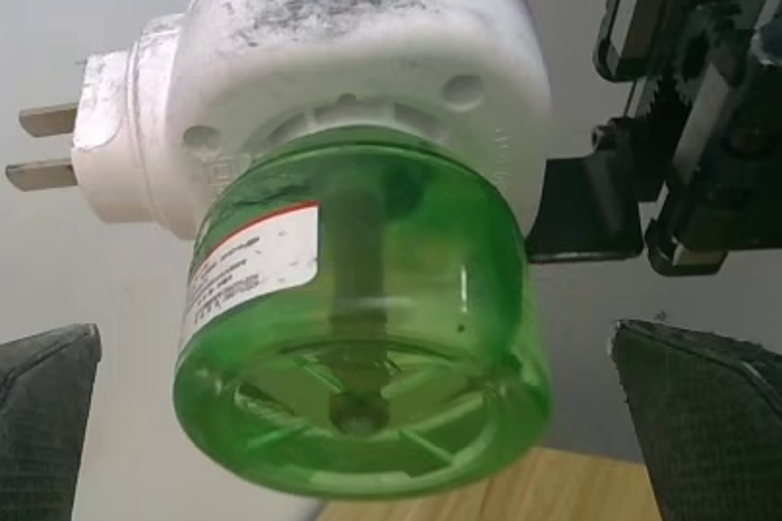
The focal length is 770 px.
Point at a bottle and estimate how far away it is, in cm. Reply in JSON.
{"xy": [360, 361], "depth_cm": 8.4}
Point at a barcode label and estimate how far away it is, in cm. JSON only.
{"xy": [266, 258], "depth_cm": 8.8}
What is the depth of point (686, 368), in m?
0.09
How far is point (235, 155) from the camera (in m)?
0.10
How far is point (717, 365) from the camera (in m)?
0.08
